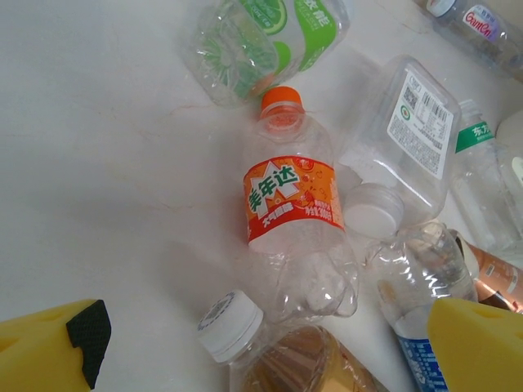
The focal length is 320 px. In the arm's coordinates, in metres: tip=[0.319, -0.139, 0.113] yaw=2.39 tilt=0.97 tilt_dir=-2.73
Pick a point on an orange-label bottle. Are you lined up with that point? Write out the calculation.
Orange-label bottle: at (290, 204)
Where the gripper would land if it went straight down: (193, 322)
Error right in the image ≈ 0.039 m
Error up in the image ≈ 0.057 m
Image right, in the arm's axes = (cos(yaw), sin(yaw)) = (cos(2.39), sin(2.39)) = (-0.731, 0.683)
Image up, in the arm's axes = (-sin(yaw), cos(yaw)) = (-0.683, -0.731)
Move = error right * image right + error up * image up = 0.039 * (-0.731, 0.683) + 0.057 * (-0.683, -0.731) = (-0.067, -0.015) m
Goal = tip + move = (0.319, -0.139) + (-0.067, -0.015) = (0.252, -0.154) m
Distance to move = sqrt((-0.067)^2 + (-0.015)^2) = 0.069 m
Lined up (within 0.02 m)? 0.069 >= 0.02, so no
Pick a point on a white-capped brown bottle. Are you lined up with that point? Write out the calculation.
White-capped brown bottle: at (274, 355)
Where the gripper would land if it went straight down: (193, 322)
Error right in the image ≈ 0.034 m
Error up in the image ≈ -0.015 m
Image right, in the arm's axes = (cos(yaw), sin(yaw)) = (cos(2.39), sin(2.39)) = (-0.731, 0.683)
Image up, in the arm's axes = (-sin(yaw), cos(yaw)) = (-0.683, -0.731)
Move = error right * image right + error up * image up = 0.034 * (-0.731, 0.683) + (-0.015) * (-0.683, -0.731) = (-0.015, 0.034) m
Goal = tip + move = (0.319, -0.139) + (-0.015, 0.034) = (0.304, -0.105) m
Distance to move = sqrt((-0.015)^2 + 0.034^2) = 0.037 m
Lined up (within 0.02 m)? 0.037 >= 0.02, so no
